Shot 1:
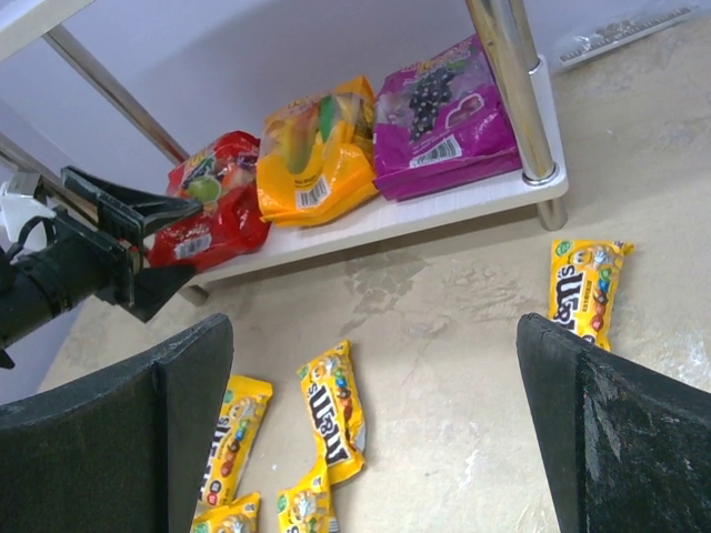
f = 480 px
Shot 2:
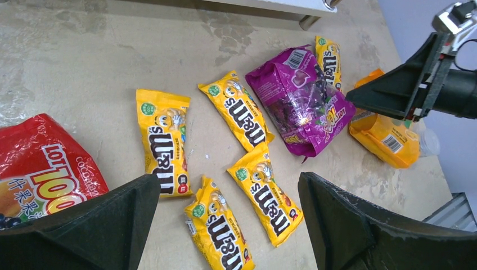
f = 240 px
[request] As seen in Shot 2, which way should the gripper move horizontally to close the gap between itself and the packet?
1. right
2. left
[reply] 2
